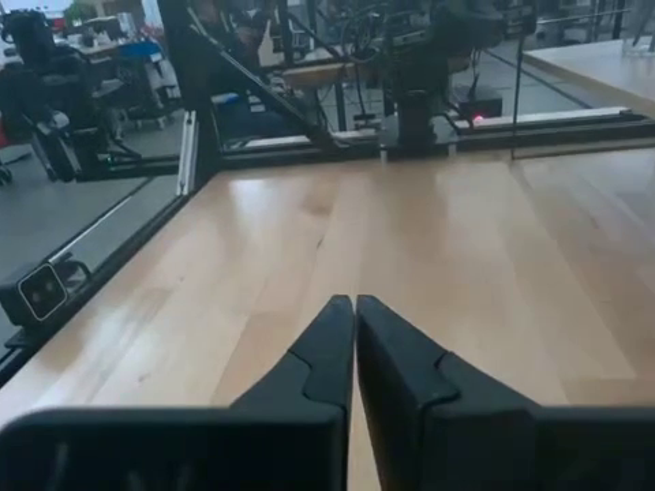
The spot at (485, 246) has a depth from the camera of 44.7 cm.
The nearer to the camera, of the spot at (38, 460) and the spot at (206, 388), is the spot at (38, 460).
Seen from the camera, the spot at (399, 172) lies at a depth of 65.7 cm.
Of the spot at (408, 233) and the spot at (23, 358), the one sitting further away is the spot at (408, 233).
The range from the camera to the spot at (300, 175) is 70.2 cm.
